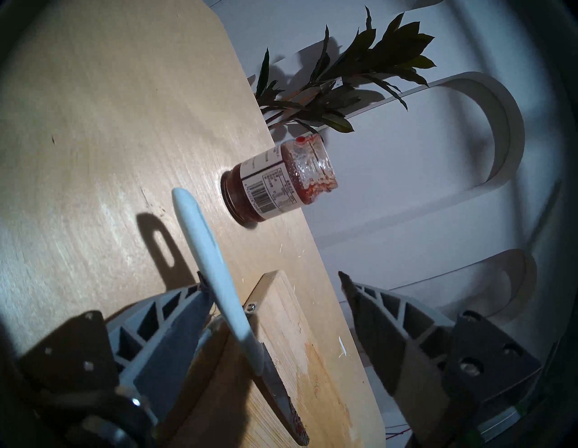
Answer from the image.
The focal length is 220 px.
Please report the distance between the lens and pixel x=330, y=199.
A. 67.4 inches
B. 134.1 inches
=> A
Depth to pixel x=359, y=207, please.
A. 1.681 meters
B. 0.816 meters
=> A
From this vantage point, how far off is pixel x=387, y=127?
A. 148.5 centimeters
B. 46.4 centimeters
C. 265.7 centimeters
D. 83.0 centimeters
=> A
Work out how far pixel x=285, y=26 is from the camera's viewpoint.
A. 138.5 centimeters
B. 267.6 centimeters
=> A
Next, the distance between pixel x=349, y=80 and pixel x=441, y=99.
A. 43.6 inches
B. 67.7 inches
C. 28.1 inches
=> C
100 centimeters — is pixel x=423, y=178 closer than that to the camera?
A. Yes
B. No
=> B
